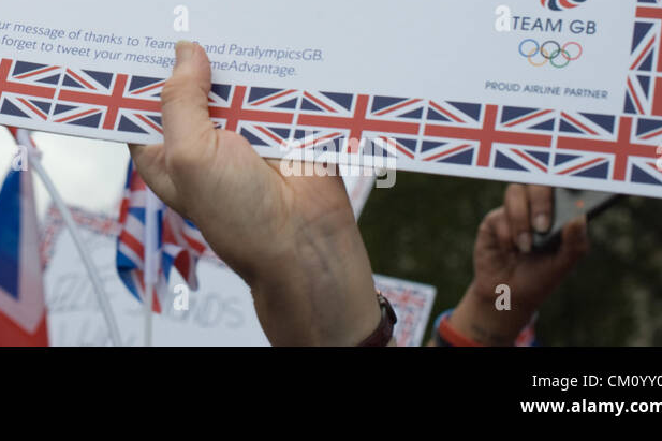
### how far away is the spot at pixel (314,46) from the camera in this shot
~72.5 cm

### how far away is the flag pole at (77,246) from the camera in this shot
~152.4 cm

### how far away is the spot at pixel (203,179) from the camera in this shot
~71.5 cm

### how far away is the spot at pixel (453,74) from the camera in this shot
~70.2 cm

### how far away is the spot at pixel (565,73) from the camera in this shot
~68.9 cm

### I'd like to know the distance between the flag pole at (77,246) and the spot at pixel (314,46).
~82.3 cm

